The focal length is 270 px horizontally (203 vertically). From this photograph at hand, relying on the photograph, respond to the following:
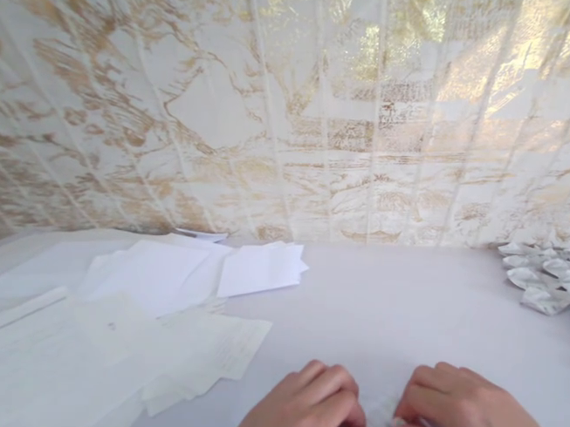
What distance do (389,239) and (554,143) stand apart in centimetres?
33.3

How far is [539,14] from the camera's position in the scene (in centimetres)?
17.0

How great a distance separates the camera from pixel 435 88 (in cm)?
25.3

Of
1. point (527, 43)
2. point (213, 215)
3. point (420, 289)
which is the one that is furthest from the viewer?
point (213, 215)

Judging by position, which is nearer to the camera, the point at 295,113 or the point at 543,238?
the point at 295,113

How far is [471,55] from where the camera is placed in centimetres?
21.5

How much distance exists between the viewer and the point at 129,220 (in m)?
0.602

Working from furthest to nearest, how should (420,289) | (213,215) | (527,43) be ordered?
1. (213,215)
2. (420,289)
3. (527,43)

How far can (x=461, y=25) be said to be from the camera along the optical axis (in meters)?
0.201

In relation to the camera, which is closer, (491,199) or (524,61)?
(524,61)

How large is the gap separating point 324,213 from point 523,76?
374mm

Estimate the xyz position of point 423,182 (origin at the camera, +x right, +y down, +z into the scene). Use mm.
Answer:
(198, -57, 365)

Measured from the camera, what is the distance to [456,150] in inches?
12.23

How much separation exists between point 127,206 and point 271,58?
15.65 inches

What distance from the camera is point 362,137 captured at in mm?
326

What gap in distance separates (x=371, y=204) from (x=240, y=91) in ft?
0.886

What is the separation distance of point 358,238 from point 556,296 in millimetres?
324

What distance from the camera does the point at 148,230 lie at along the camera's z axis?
1.978 ft

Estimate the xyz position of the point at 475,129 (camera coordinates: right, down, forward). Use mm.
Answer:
(233, -139, 278)

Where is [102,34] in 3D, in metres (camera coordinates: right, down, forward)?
(-0.188, -0.257, 0.339)

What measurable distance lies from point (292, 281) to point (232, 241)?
0.175 metres

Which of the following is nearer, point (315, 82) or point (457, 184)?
point (315, 82)

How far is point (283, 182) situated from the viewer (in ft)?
1.394
